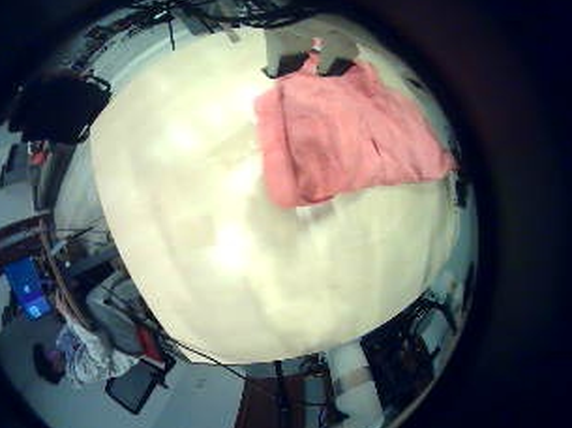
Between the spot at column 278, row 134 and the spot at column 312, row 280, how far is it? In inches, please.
8.1 in
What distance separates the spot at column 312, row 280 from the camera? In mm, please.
217 mm
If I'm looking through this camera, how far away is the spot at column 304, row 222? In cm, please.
20.5 cm
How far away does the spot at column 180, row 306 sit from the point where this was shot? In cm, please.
18.2 cm
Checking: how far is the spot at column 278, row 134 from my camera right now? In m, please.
0.150 m
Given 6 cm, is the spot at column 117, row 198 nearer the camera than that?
no
